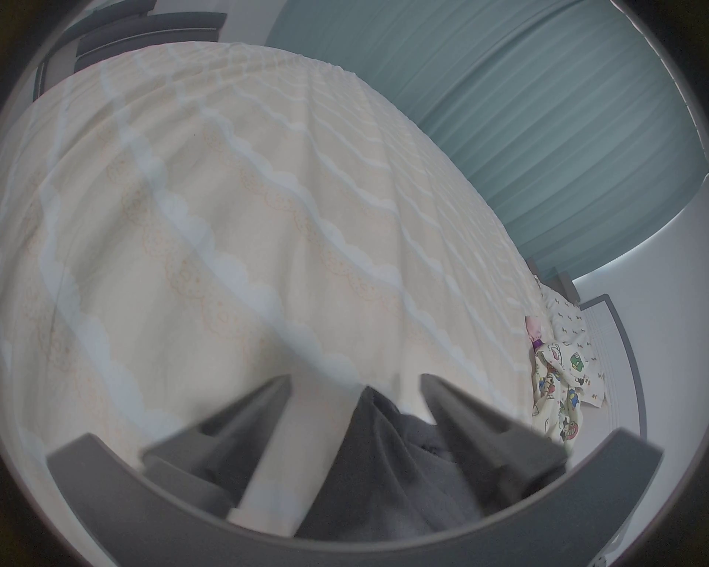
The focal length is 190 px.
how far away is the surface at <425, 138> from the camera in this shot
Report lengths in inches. around 25.4in
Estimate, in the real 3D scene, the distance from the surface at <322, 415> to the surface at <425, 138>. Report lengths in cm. around 92.7cm
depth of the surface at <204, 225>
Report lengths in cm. around 8.7cm
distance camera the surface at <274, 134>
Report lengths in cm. around 14.6cm
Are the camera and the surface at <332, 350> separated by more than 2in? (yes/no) yes
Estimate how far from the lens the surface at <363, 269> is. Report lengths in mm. around 137mm
